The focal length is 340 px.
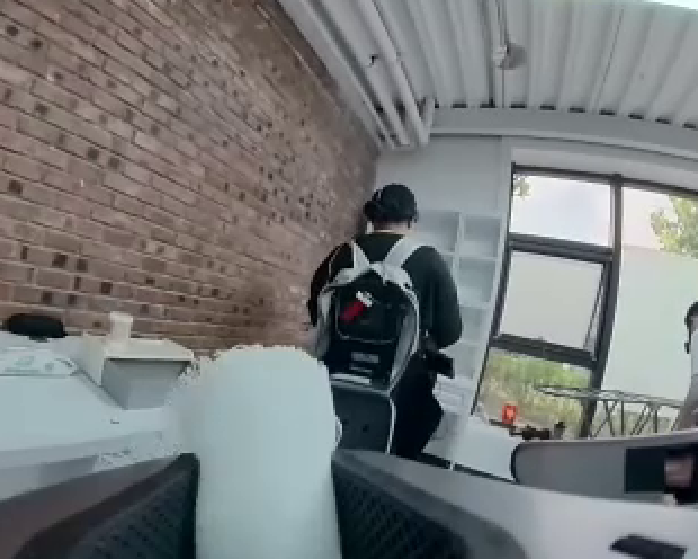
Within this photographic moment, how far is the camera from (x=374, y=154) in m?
3.088

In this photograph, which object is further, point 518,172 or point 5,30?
point 518,172

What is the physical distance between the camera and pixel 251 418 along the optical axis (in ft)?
0.256

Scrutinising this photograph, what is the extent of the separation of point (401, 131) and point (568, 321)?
209.4 cm

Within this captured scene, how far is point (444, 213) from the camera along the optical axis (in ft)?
9.000

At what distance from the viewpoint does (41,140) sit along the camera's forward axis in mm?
661

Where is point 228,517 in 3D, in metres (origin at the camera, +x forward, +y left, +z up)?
(0.072, 0.028, -0.061)

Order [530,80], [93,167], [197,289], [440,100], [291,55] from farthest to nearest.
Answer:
[440,100]
[530,80]
[291,55]
[197,289]
[93,167]

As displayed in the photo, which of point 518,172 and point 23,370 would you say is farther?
point 518,172

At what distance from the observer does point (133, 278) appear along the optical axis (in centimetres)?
103.1

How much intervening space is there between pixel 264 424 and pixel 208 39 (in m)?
1.587

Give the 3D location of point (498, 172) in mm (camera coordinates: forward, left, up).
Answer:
(2855, -1288, 896)

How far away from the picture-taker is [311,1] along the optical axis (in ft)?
5.128

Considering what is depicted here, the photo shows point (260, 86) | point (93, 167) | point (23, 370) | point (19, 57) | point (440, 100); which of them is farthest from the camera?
point (440, 100)

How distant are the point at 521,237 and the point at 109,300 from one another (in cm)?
307.5

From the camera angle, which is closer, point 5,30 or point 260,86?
point 5,30

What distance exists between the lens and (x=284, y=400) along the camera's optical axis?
0.274 feet

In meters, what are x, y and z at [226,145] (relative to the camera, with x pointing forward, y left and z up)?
(1.361, 0.512, 0.595)

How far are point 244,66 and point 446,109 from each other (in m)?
2.130

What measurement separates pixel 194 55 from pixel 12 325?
1181 millimetres

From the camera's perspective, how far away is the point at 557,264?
289.6cm

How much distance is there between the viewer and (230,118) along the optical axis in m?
1.361

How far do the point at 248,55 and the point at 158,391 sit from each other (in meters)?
1.540
